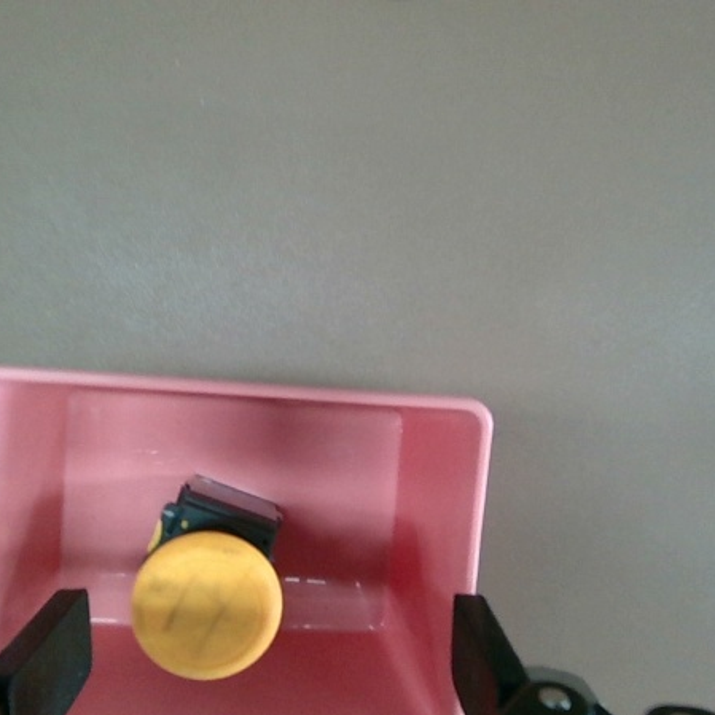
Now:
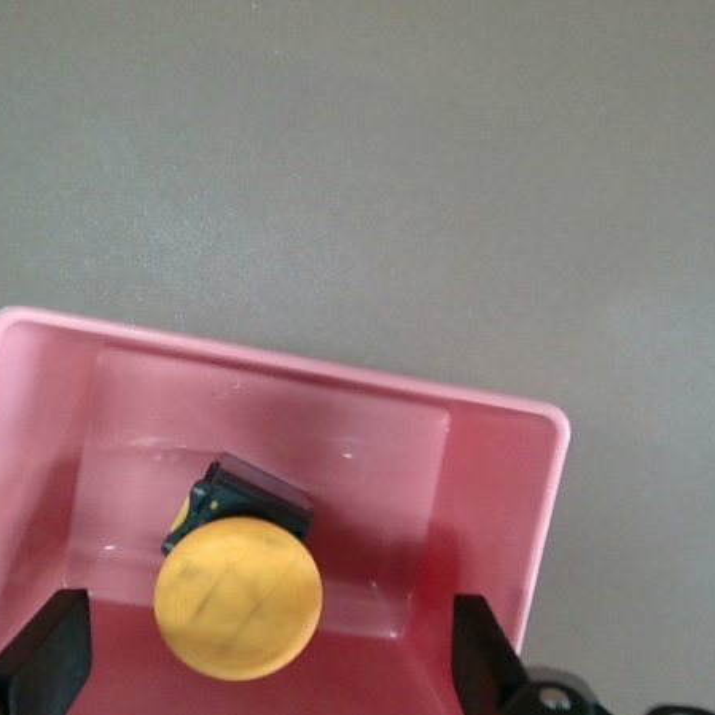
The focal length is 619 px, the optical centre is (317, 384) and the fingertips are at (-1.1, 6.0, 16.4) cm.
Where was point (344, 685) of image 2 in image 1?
[326, 678]
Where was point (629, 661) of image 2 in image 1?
[601, 626]
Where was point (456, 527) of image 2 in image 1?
[415, 521]
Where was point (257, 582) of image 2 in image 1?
[219, 588]
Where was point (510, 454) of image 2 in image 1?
[453, 450]
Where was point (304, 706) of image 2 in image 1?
[288, 700]
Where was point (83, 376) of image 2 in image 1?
[55, 420]
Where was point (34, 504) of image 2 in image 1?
[20, 540]
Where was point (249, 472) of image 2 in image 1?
[218, 490]
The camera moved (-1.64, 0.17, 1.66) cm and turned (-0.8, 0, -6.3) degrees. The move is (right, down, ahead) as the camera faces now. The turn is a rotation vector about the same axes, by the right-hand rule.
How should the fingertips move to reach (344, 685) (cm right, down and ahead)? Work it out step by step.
Match in image 1: (326, 678)
Lens distortion: small
Corrected for the turn = (326, 678) rotated by (0.8, 0, 6.3) degrees = (294, 667)
Parallax in x = 294 - 344 = -50 px
Pixels from centre = 294 - 317 = -23 px
Depth = (focal length * move right - pixels from centre * move ahead) / parallax = (619 * (-1.64) - (-23) * 1.66) / (-50) = (-1015.16 - (-38.18)) / (-50) = -976.98 / (-50) = 19.5 cm
Right of the camera = (x - centre x) * depth / focal length = (344 - 317) * 19.5 / 619 = 0.9 cm
Down from the camera = (y - centre y) * depth / focal length = (685 - 384) * 19.5 / 619 = 9.5 cm
Offset = (right, down, depth) - fingertips = (0.9, 9.5, 19.5) - (-1.1, 6.0, 16.4) = (2.0, 3.5, 3.1) cm
Would closing now pinch that exact spot? no
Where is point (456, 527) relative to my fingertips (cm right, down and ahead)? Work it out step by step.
Match in image 1: (415, 521)
Lens distortion: small
Corrected for the turn = (415, 521) rotated by (0.8, 0, 6.3) degrees = (400, 522)
Parallax in x = 400 - 456 = -56 px
Pixels from centre = 400 - 317 = 83 px
Depth = (focal length * move right - pixels from centre * move ahead) / parallax = (619 * (-1.64) - 83 * 1.66) / (-56) = (-1015.16 - 137.78) / (-56) = -1152.94 / (-56) = 20.6 cm
Right of the camera = (x - centre x) * depth / focal length = (456 - 317) * 20.6 / 619 = 4.6 cm
Down from the camera = (y - centre y) * depth / focal length = (527 - 384) * 20.6 / 619 = 4.8 cm
Offset = (right, down, depth) - fingertips = (4.6, 4.8, 20.6) - (-1.1, 6.0, 16.4) = (5.7, -1.2, 4.2) cm
Would closing now pinch that exact spot? no
